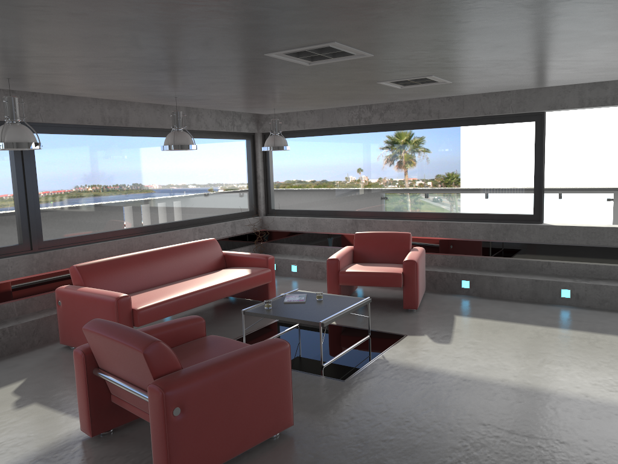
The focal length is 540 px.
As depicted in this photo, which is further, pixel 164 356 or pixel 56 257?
pixel 56 257

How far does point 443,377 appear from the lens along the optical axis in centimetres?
465

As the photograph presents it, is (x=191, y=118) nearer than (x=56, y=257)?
No

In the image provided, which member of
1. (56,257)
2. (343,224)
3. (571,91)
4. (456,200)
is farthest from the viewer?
(343,224)

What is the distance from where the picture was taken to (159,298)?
569 cm

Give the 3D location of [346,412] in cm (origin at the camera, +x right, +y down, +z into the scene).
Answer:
(29, 137, 407)

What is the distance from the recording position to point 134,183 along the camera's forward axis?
24.5 ft

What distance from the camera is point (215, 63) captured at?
3966 mm

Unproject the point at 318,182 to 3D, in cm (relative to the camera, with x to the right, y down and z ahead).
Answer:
(16, -84, 919)

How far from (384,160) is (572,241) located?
2978 mm

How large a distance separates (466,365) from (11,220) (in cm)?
513

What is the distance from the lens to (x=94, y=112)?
6720mm

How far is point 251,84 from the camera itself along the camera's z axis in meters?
5.06

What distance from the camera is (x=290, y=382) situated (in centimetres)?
374

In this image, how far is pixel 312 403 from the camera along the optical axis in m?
4.23

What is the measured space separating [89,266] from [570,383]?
4.89 metres

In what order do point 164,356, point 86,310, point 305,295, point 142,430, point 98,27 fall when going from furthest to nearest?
point 305,295
point 86,310
point 142,430
point 164,356
point 98,27

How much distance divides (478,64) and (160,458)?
3720 mm

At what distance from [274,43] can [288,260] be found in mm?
5907

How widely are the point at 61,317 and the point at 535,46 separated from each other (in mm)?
5148

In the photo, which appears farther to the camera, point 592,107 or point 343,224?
point 343,224

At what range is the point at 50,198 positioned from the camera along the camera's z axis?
6.44 metres

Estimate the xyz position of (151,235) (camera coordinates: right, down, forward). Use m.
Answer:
(-2.23, 0.06, 7.56)
